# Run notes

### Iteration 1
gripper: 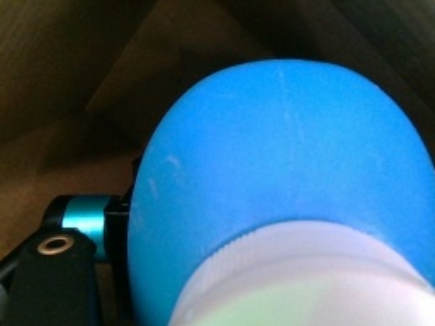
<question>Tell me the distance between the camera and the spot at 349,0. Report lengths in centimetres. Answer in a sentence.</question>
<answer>The distance between the lens and the spot at 349,0 is 7.6 cm.</answer>
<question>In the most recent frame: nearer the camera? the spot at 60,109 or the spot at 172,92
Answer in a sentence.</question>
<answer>Checking the spot at 60,109 against the spot at 172,92, the one with less depth is the spot at 60,109.</answer>

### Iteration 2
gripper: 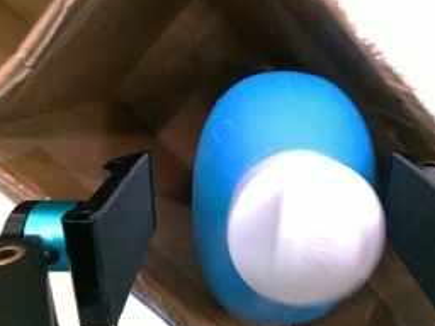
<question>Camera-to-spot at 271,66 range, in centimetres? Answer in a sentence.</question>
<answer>By my estimate, the spot at 271,66 is 24.2 cm from the camera.</answer>
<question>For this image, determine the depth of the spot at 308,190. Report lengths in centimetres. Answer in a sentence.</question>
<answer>In camera coordinates, the spot at 308,190 has a depth of 6.8 cm.</answer>
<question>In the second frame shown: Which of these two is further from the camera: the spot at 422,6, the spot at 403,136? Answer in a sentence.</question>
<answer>Ranking the spot at 422,6 and the spot at 403,136 by depth, the farther comes out as the spot at 422,6.</answer>
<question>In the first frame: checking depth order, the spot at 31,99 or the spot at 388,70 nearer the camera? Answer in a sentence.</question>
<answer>Of the spot at 388,70 and the spot at 31,99, the one nearer the lens is the spot at 388,70.</answer>
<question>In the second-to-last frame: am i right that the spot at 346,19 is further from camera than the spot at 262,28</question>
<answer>Nope.</answer>
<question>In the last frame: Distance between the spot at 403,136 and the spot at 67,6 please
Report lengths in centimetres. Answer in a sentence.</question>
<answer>Between the spot at 403,136 and the spot at 67,6, the distance is 9.5 cm.</answer>
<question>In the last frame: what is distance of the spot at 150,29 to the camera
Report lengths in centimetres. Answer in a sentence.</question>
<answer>The spot at 150,29 lies at roughly 20.5 cm from the camera.</answer>
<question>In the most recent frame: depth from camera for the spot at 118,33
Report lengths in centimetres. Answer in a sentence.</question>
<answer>The spot at 118,33 has a depth from the camera of 15.2 cm.</answer>
